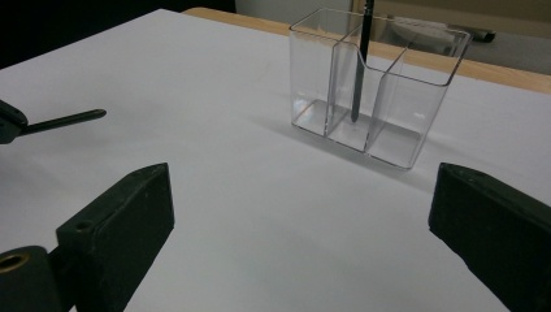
Q: Check whether the width of the organizer is under 20 cm. Write 1 for yes and 0 for no.
A: 1
Q: How far is the organizer from me, looking through this camera?
A: 23.8 cm
